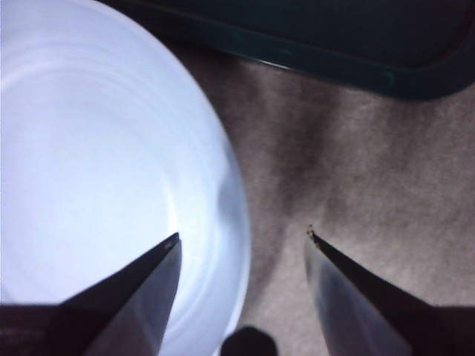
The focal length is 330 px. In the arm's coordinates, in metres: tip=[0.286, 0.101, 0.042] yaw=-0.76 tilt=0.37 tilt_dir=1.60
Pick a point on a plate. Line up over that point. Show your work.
Plate: pixel (119, 161)
Where the gripper would land: (263, 234)
Error right in the image ≈ -0.071 m
Error up in the image ≈ 0.032 m
Image right, in the arm's axes = (cos(yaw), sin(yaw)) = (cos(-0.76), sin(-0.76)) = (0.725, -0.689)
Image up, in the arm's axes = (-sin(yaw), cos(yaw)) = (0.689, 0.725)
Move = error right × image right + error up × image up = -0.071 × (0.725, -0.689) + 0.032 × (0.689, 0.725) = (-0.029, 0.072) m
Goal = tip + move = (0.286, 0.101) + (-0.029, 0.072) = (0.257, 0.173) m
Distance to move = √((-0.029)² + 0.072²) = 0.078 m
Lined up already (within 0.02 m)? 0.078 ≥ 0.02, so no
